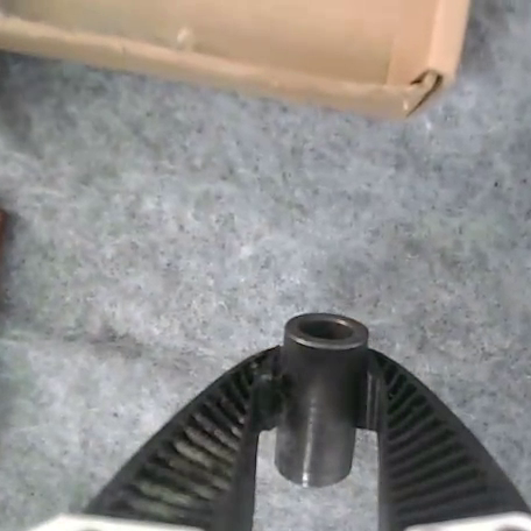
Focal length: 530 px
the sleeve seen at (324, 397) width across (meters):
0.019
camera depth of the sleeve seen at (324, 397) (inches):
4.5
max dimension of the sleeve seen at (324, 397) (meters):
0.039
